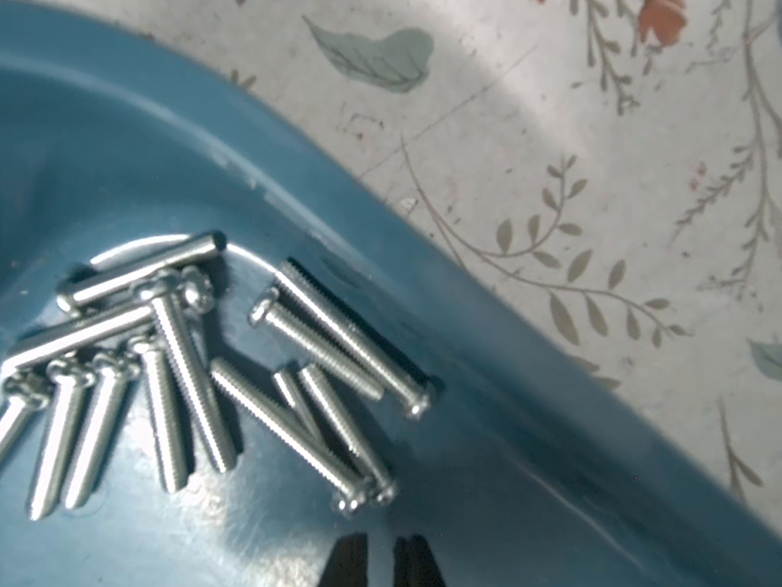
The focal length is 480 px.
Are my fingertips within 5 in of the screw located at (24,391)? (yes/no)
Yes.

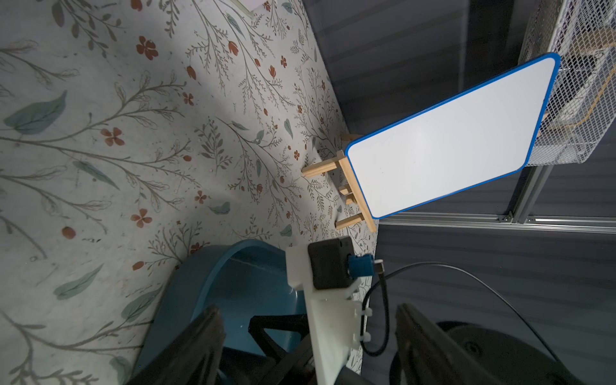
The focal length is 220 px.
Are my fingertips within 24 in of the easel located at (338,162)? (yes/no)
Yes.

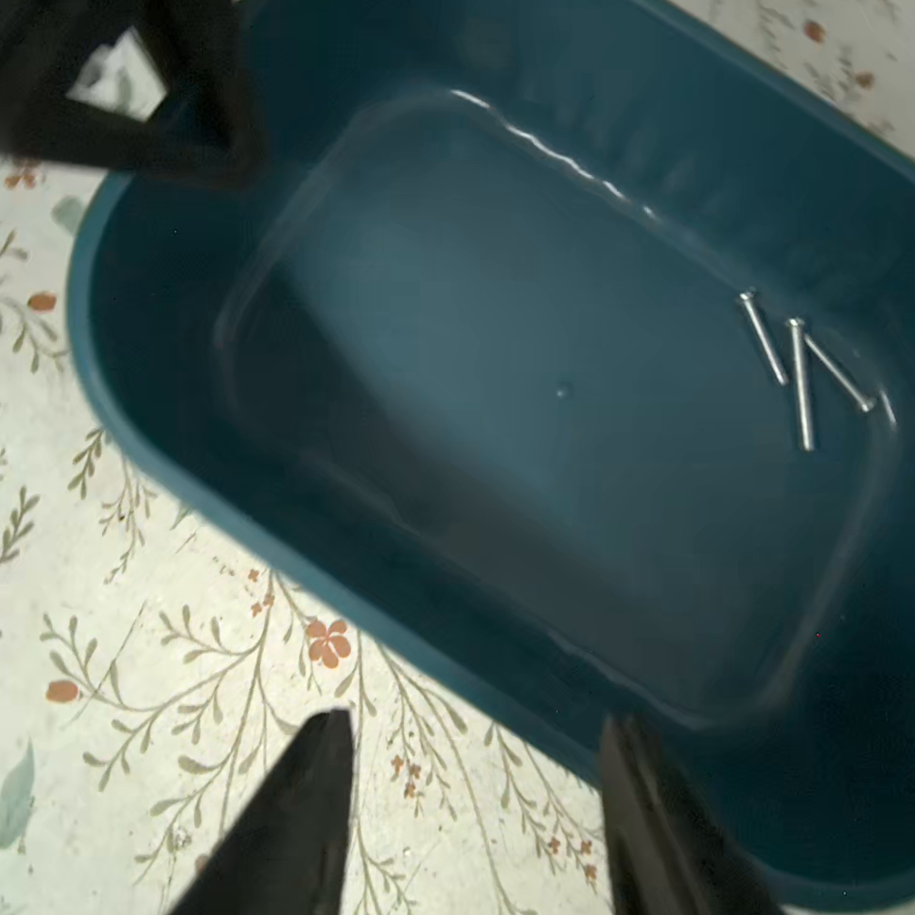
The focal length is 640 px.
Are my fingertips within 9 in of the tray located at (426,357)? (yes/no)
Yes.

